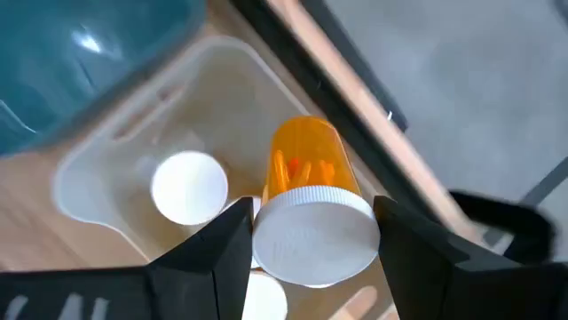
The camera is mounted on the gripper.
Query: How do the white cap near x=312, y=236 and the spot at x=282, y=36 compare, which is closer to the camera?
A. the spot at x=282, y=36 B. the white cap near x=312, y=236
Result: B. the white cap near x=312, y=236
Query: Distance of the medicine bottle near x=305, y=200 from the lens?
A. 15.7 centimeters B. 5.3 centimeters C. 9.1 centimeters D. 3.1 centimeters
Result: C. 9.1 centimeters
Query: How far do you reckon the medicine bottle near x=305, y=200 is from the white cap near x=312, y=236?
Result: 1.5 centimeters
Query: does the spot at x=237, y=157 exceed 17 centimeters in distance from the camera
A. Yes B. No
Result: A. Yes
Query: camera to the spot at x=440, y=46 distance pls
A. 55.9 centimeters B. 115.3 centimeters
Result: B. 115.3 centimeters
